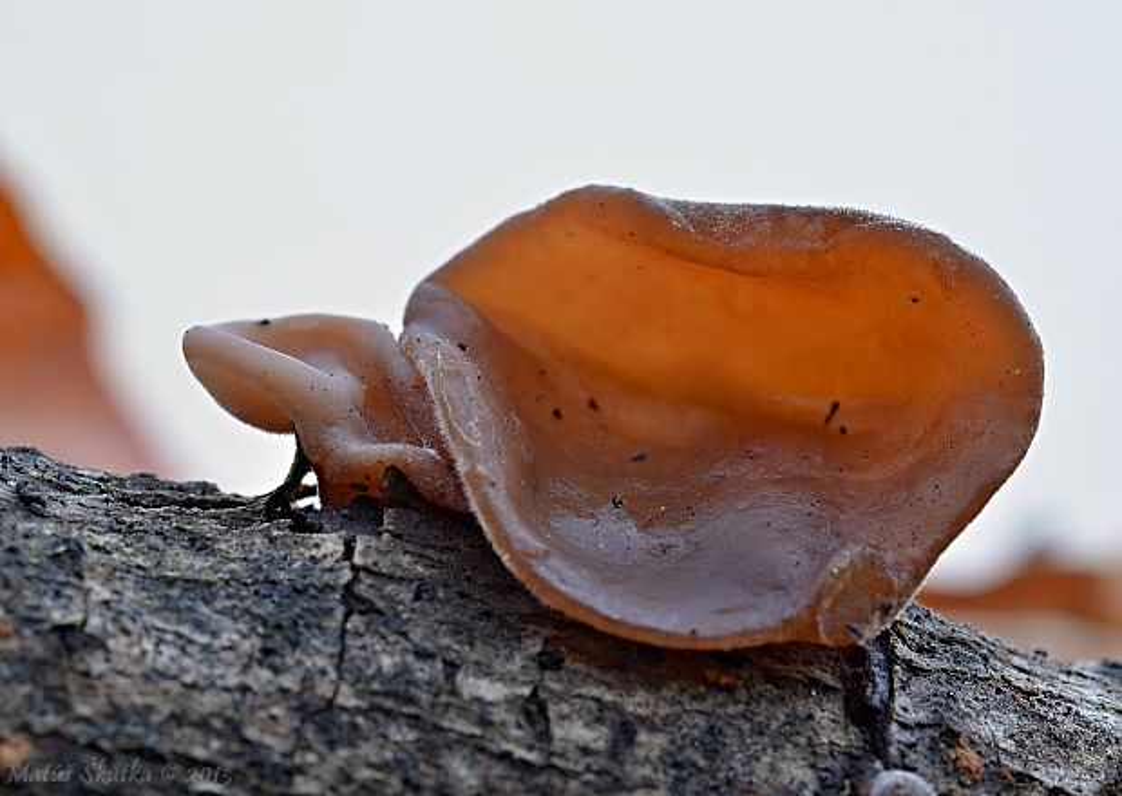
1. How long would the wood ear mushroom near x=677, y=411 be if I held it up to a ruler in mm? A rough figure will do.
The true length of the wood ear mushroom near x=677, y=411, not its pixel size, is 63 mm.
